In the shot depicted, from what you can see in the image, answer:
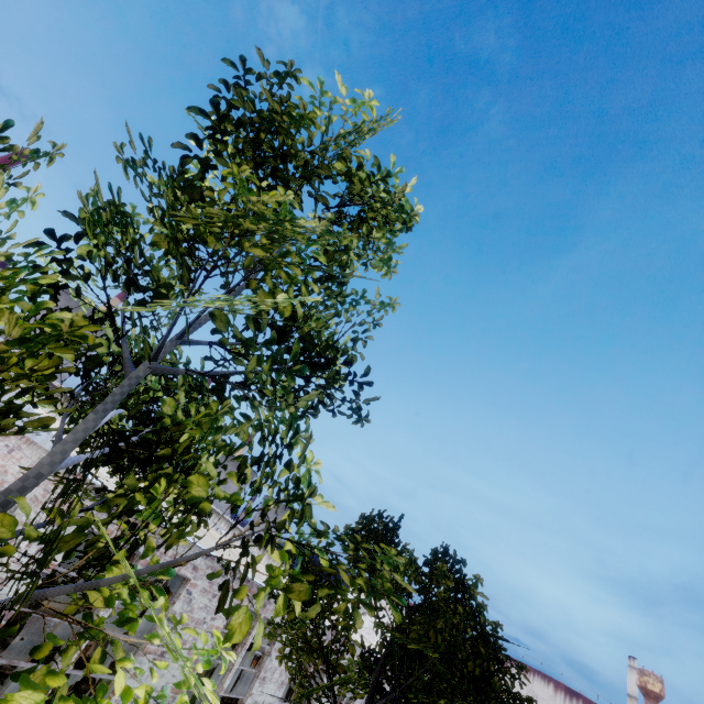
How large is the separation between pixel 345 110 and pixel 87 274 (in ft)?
13.0

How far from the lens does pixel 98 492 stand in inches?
164

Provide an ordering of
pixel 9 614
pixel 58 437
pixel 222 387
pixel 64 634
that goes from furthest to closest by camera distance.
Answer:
pixel 64 634 > pixel 9 614 > pixel 222 387 > pixel 58 437

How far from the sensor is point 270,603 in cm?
1291

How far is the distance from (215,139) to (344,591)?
15.9ft

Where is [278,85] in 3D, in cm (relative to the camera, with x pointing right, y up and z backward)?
(-91, 330, -436)

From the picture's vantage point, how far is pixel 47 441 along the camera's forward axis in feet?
27.5

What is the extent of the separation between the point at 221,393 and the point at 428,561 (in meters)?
9.82

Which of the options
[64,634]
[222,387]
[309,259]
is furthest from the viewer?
[64,634]

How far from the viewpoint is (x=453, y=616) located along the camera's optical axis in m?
7.65

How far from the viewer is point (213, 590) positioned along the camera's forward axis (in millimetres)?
10547

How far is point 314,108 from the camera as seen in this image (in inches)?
191

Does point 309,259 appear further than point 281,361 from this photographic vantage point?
Yes

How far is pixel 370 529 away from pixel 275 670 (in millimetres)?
8612

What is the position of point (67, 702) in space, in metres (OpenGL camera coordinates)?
(-1.70, -2.10, -2.11)

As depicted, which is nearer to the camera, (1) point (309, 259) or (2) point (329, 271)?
(2) point (329, 271)

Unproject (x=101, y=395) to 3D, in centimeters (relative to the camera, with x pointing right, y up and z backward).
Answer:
(-372, -65, -523)

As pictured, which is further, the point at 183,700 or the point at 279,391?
the point at 279,391

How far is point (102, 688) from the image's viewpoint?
228 centimetres

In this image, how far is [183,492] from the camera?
2.97 m

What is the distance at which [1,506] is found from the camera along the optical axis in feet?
10.0

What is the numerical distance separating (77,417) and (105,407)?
5.24 feet

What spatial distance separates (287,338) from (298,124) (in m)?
2.45
